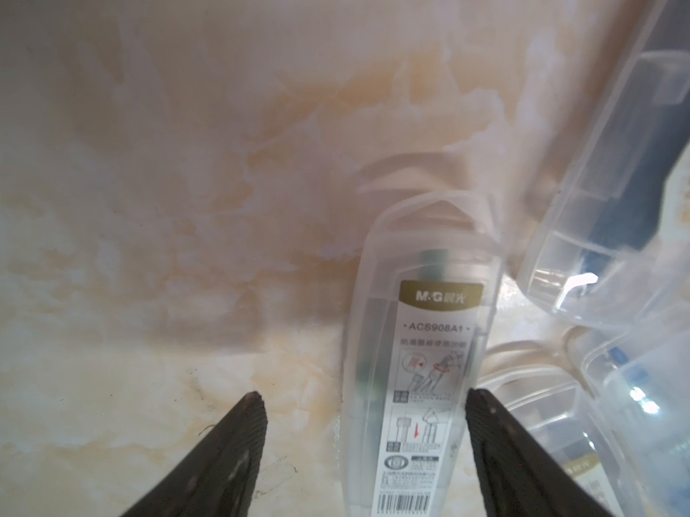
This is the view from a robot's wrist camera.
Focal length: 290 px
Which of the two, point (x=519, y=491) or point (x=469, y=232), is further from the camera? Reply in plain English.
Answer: point (x=469, y=232)
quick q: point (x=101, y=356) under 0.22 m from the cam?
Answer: yep
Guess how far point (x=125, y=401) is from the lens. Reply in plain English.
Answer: Estimated at 0.127 m.
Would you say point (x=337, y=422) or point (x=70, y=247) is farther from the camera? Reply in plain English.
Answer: Probably point (x=337, y=422).
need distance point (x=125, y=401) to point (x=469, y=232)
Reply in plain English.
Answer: Somewhere around 0.149 m.
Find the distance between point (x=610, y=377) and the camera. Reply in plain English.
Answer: Depth: 0.104 m.
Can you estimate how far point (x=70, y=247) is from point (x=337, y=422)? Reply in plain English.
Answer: ~0.115 m
